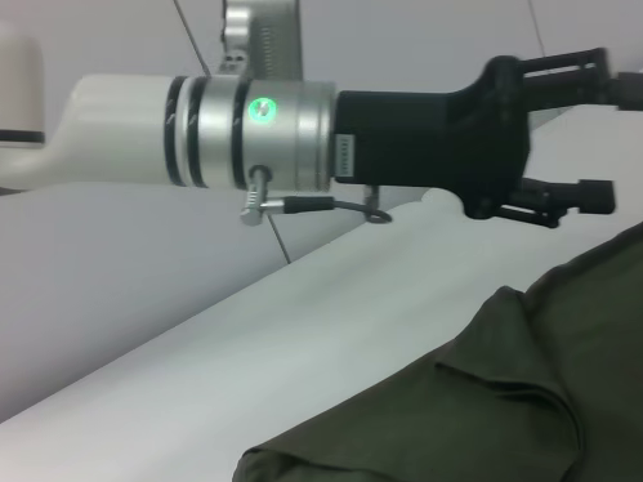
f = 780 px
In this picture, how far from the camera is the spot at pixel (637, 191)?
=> 688 millimeters
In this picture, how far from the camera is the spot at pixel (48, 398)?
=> 804 millimeters
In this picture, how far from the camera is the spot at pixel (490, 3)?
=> 923 millimeters
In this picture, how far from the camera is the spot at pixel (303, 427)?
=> 533 millimeters
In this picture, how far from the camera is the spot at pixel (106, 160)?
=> 442 millimeters
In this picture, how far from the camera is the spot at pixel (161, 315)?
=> 871 millimeters
